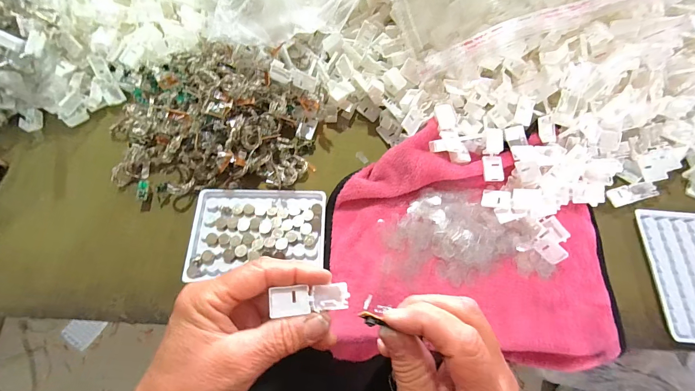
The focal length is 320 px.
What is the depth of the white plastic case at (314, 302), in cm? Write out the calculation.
Edges: (268, 304), (350, 296)
Real size: about 5.8 cm
Apparent size = sqrt((350 - 268)^2 + (304 - 296)^2) = 82 px
Distance = focal length * real size / apparent size = 320 * 5.8 / 82 = 22.6 cm
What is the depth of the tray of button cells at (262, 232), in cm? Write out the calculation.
Edges: (189, 236), (324, 235)
Real size: about 13.5 cm
Apparent size = sqrt((324 - 189)^2 + (236 - 235)^2) = 135 px
Distance = focal length * real size / apparent size = 320 * 13.5 / 135 = 32.0 cm
